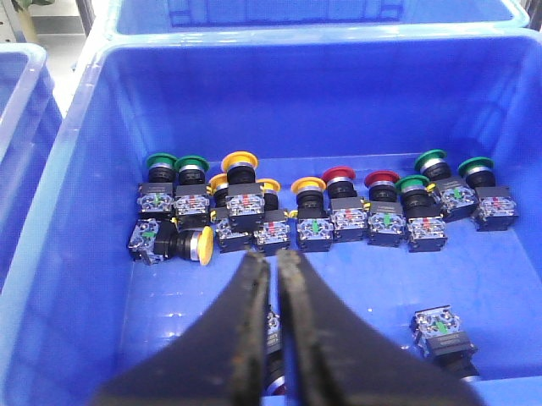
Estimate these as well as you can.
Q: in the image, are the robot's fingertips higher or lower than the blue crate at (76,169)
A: lower
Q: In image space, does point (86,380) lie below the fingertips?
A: yes
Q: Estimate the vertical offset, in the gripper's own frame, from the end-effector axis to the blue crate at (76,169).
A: down: 0.9 inches
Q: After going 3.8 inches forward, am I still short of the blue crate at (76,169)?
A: yes
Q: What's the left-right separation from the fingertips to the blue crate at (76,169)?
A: left: 5.3 inches
